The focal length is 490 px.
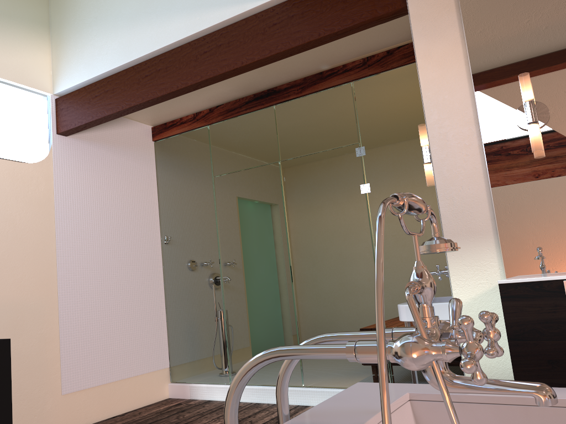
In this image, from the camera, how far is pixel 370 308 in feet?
11.4

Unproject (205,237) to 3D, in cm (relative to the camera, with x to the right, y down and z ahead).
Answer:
(-68, 5, 427)

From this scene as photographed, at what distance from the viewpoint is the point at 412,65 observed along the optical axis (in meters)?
3.45

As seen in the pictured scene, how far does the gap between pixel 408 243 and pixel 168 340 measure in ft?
7.75

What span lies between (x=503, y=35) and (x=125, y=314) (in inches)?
132

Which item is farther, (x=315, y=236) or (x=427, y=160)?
(x=315, y=236)

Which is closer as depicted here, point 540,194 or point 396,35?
point 540,194

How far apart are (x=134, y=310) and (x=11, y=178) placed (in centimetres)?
142

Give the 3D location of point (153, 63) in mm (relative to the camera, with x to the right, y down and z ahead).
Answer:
(-874, -1137, 3304)

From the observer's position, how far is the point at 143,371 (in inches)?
163

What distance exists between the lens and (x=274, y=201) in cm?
392

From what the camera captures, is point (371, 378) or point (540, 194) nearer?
point (540, 194)

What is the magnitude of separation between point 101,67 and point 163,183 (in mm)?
1275

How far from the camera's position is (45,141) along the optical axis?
3.75m

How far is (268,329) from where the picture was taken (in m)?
3.89

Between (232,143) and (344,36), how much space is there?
1728 millimetres

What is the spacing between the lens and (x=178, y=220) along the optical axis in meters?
4.44

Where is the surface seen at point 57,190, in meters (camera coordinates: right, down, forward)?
(-1.70, -0.31, 3.69)

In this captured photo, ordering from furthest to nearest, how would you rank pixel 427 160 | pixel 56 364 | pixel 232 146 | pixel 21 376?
pixel 232 146 > pixel 56 364 > pixel 21 376 > pixel 427 160

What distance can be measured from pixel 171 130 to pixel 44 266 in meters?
1.72

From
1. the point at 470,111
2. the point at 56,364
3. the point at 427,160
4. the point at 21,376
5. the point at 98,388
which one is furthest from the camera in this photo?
the point at 98,388

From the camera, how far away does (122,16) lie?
11.5 ft

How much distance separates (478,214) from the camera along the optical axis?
214 cm
